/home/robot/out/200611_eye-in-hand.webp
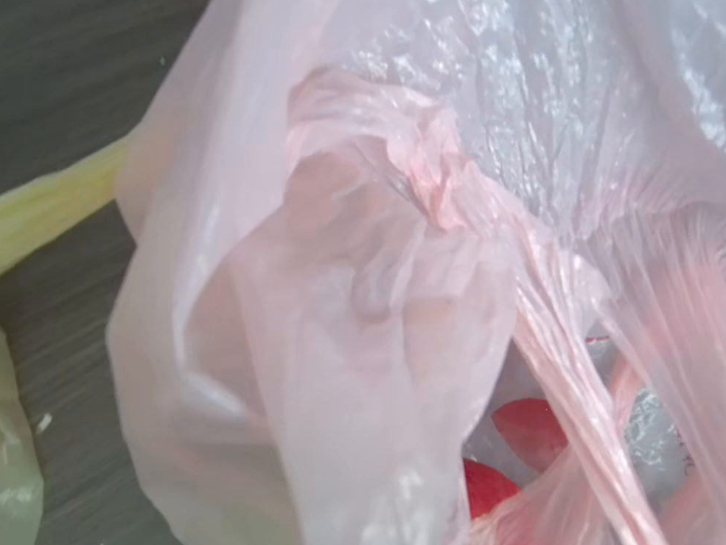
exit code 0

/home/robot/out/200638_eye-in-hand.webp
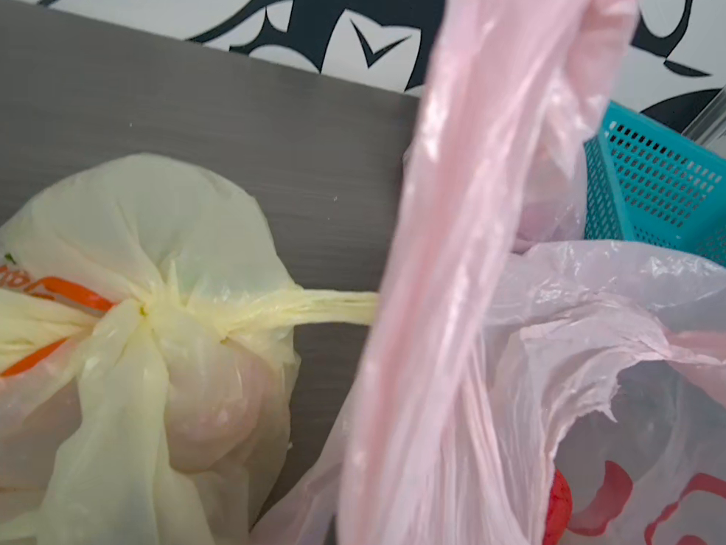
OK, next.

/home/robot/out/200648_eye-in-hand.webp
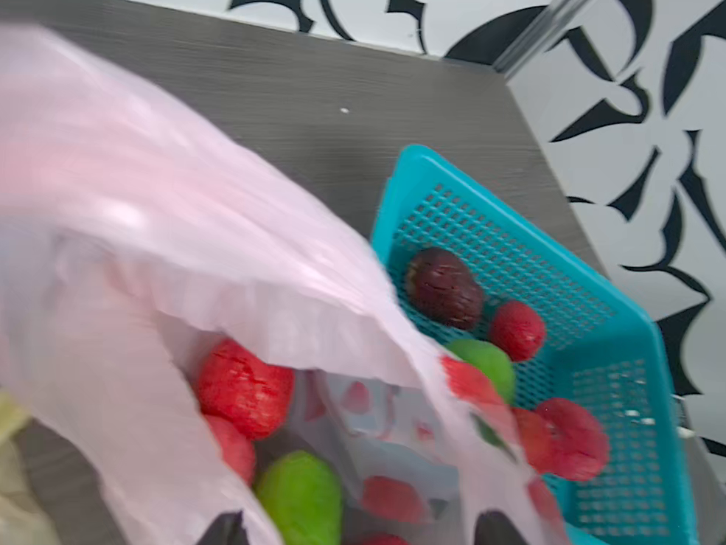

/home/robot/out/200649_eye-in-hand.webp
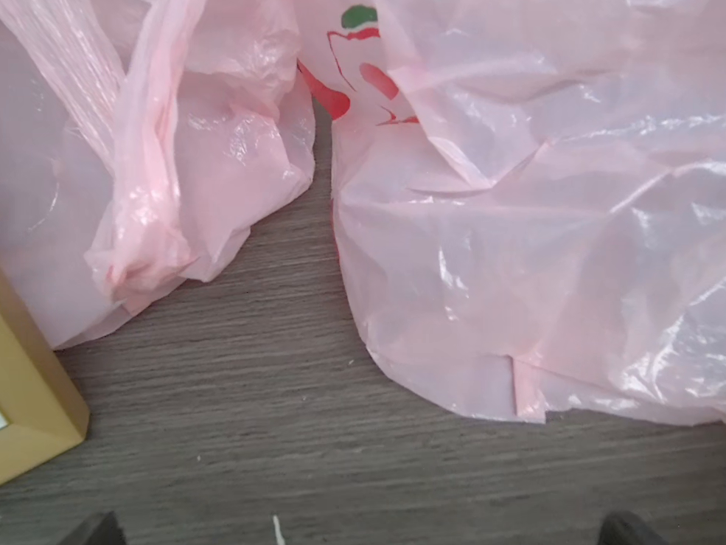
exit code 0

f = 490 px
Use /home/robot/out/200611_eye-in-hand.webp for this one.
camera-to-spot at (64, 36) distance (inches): 8.4
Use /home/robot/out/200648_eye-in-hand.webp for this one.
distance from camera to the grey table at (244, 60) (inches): 21.4
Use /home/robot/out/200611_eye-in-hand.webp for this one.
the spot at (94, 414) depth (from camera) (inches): 8.0
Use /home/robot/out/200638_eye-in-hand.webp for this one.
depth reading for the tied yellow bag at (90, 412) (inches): 7.4
